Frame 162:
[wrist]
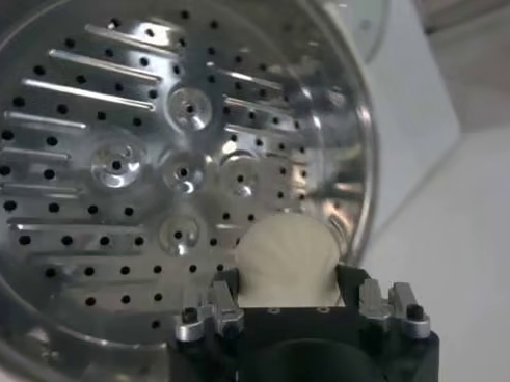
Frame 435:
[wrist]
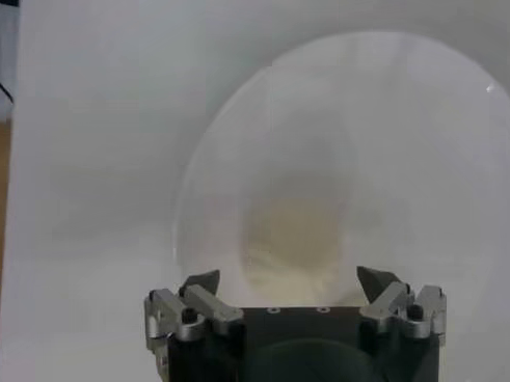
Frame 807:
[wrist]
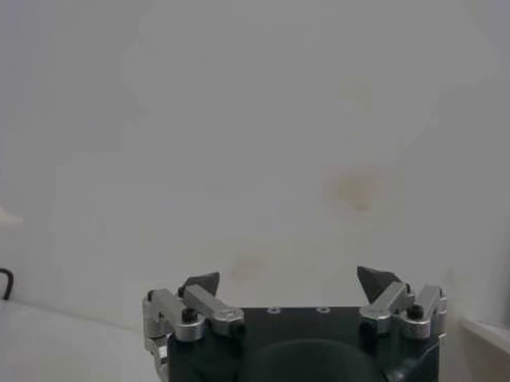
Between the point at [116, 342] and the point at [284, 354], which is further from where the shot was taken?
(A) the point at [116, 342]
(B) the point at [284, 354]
(A) the point at [116, 342]
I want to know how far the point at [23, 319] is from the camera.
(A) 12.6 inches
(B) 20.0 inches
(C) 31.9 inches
(B) 20.0 inches
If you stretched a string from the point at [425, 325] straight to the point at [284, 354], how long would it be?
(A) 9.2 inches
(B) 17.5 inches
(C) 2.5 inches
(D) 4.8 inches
(C) 2.5 inches
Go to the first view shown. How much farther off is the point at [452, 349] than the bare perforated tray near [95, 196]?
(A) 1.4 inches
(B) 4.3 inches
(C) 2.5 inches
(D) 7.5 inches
(B) 4.3 inches
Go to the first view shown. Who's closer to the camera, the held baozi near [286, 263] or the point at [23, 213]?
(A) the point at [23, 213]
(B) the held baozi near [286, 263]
(B) the held baozi near [286, 263]
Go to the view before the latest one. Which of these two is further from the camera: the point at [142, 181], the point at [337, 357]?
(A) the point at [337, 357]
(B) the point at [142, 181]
(B) the point at [142, 181]
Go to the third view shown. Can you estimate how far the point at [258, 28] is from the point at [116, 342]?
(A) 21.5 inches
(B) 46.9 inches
(A) 21.5 inches
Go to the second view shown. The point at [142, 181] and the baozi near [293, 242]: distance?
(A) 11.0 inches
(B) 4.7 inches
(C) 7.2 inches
(B) 4.7 inches
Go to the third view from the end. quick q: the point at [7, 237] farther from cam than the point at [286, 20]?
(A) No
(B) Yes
(A) No
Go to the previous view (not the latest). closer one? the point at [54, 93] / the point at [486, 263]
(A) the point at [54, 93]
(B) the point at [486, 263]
(A) the point at [54, 93]
